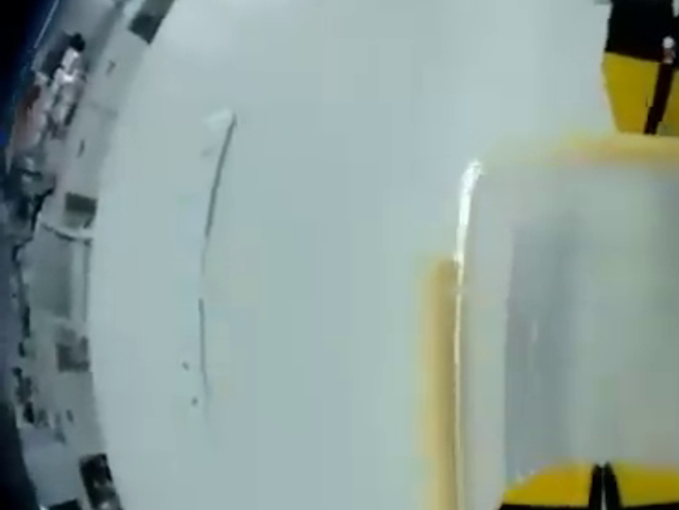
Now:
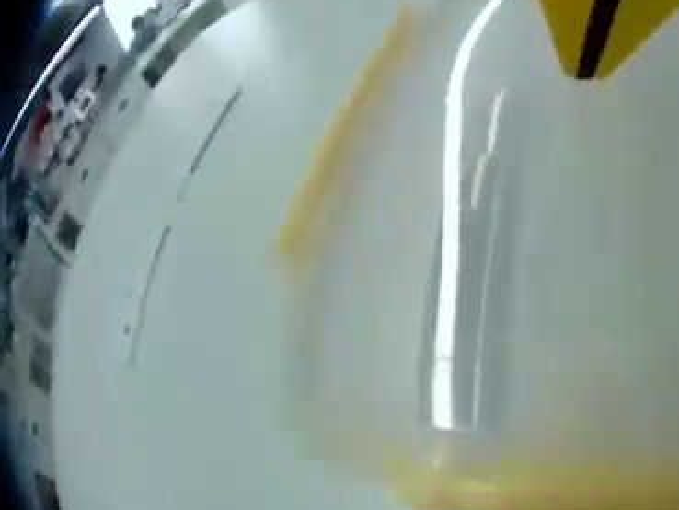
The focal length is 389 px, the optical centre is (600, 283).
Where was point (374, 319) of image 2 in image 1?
[462, 457]
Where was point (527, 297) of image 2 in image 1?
[580, 453]
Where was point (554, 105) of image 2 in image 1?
[602, 251]
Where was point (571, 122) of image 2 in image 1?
[619, 278]
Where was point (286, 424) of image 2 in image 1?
out of view
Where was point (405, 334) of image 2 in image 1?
[490, 470]
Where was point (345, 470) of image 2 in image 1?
out of view
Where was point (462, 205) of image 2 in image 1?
[522, 370]
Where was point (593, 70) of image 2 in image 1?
moved
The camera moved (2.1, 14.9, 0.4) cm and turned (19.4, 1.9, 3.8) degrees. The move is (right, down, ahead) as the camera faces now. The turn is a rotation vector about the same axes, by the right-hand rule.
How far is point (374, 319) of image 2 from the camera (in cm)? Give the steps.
Same point in image 1: (462, 457)
Lens distortion: too large to triangulate
Depth by eye ≈ 14.5 cm
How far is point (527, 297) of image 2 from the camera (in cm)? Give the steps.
Same point in image 1: (580, 453)
Lens distortion: too large to triangulate
Depth by eye ≈ 15.2 cm
